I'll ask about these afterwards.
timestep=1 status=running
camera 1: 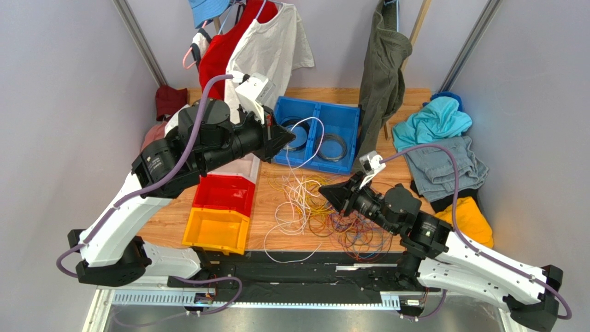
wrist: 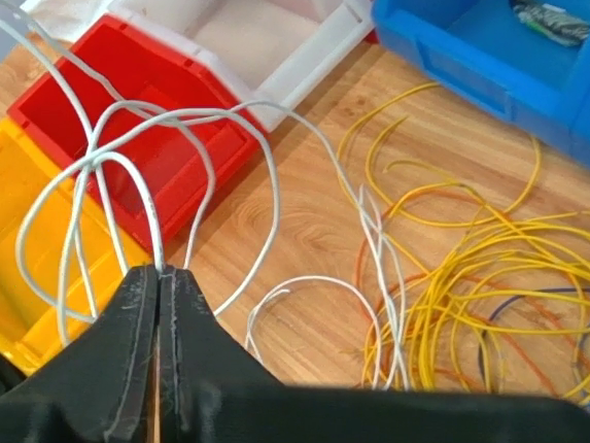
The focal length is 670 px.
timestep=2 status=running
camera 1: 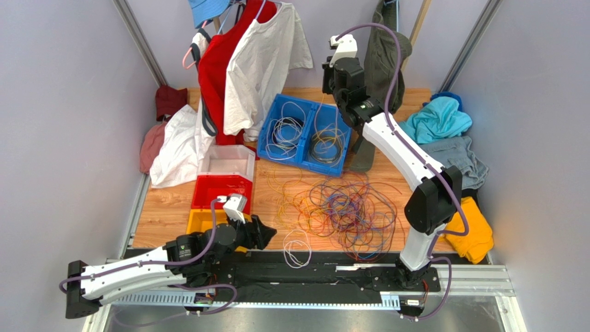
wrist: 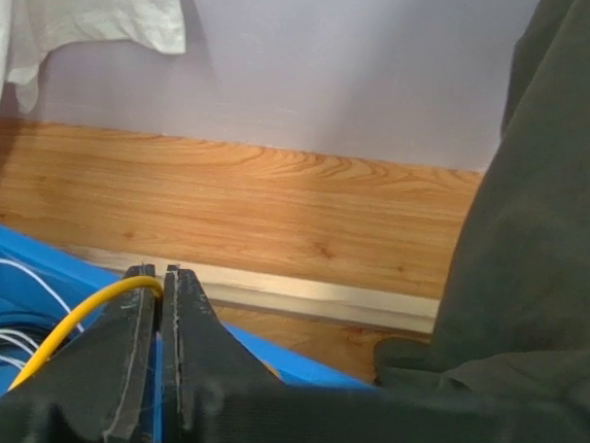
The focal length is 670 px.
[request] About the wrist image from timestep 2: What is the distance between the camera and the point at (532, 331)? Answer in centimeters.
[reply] 33cm.
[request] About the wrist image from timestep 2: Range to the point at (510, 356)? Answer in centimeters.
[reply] 33cm.
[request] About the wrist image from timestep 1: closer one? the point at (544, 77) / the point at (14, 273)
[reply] The point at (544, 77).
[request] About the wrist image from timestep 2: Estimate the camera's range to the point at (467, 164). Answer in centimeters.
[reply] 57cm.
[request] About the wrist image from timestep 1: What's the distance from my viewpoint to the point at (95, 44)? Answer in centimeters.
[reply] 54cm.
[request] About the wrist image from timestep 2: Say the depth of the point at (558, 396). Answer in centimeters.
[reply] 30cm.
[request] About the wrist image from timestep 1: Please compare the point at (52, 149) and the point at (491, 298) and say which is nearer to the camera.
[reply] The point at (491, 298).
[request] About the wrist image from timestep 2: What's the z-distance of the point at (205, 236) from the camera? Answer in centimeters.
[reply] 51cm.
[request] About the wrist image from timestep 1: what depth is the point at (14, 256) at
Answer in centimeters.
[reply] 54cm.
